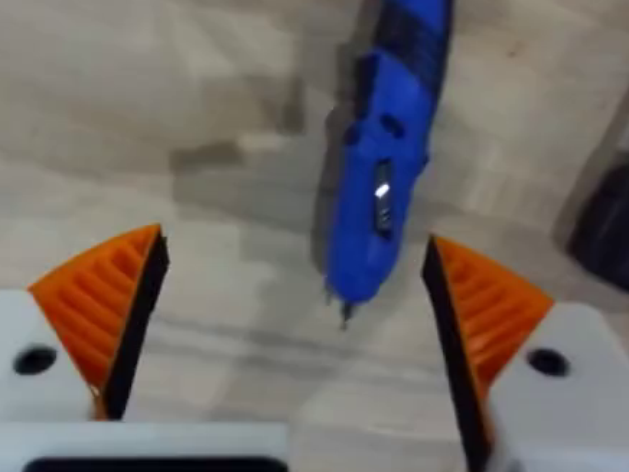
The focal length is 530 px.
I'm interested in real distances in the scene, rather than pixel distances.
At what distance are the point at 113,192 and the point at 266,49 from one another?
0.132 metres

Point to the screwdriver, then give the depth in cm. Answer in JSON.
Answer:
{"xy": [393, 159], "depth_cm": 31.5}

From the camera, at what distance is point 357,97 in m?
0.321

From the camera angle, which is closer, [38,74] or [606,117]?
[38,74]

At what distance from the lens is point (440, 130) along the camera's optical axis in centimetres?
35.8

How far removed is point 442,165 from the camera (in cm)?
36.6

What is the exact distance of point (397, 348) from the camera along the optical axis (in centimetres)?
40.5

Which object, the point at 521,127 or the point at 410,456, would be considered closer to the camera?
the point at 521,127

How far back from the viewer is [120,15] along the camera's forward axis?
29.9cm

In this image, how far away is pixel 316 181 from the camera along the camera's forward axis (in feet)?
1.156

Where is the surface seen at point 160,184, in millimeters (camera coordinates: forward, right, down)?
(333, -99, -33)

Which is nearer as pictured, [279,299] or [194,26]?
[194,26]

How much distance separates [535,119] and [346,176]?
0.474ft

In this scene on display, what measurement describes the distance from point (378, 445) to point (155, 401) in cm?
18.0

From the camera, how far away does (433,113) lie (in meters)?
0.319

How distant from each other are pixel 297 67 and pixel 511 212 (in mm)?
185

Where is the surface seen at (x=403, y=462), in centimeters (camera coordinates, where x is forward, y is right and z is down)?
(44.0, 7.1, 18.4)

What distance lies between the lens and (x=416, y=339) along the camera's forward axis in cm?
40.6
